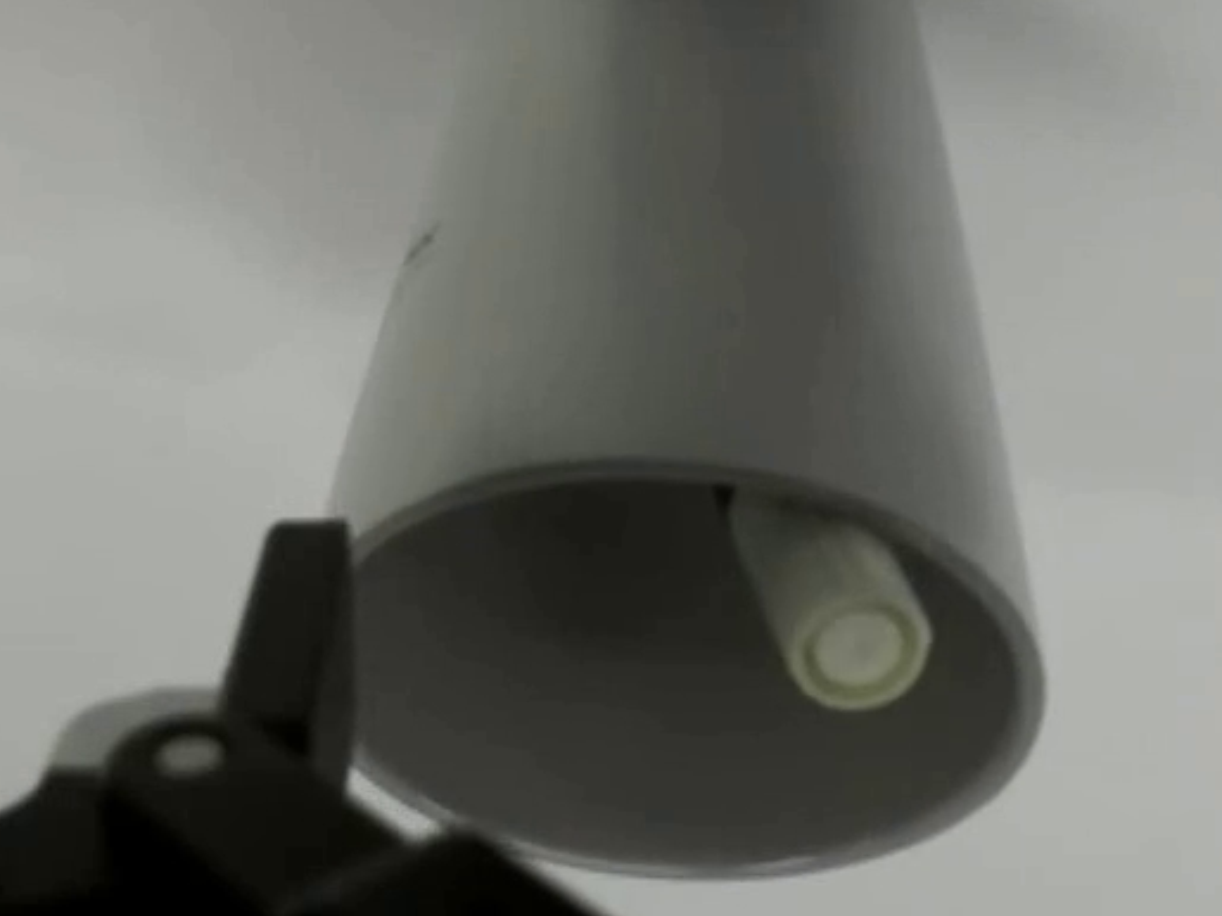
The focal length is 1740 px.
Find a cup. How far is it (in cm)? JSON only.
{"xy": [672, 233], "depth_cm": 19.7}
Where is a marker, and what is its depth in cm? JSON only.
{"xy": [838, 620], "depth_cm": 16.1}
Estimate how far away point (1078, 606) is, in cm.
38.1
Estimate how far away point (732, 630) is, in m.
0.227
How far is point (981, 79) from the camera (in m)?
0.281
